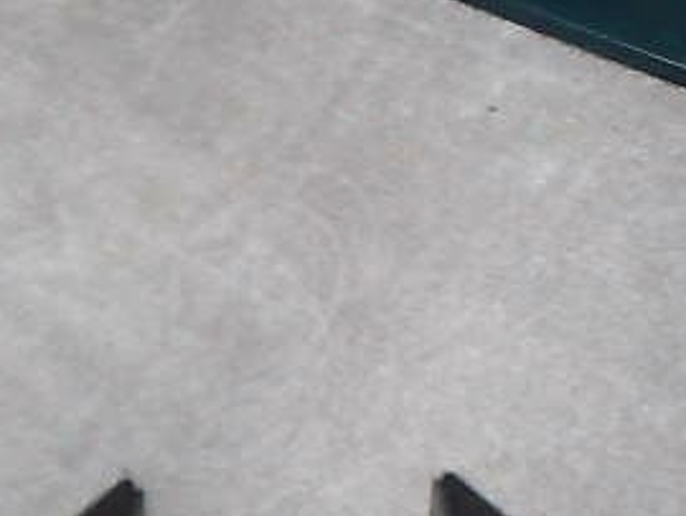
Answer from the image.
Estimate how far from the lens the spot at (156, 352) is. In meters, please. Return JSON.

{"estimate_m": 0.321}

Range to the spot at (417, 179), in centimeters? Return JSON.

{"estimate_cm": 32.5}

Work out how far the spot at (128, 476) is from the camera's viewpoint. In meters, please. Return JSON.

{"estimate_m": 0.309}

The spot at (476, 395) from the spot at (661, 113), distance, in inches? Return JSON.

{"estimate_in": 3.7}

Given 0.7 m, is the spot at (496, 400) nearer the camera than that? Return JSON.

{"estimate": true}

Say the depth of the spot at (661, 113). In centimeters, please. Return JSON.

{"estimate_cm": 31.7}

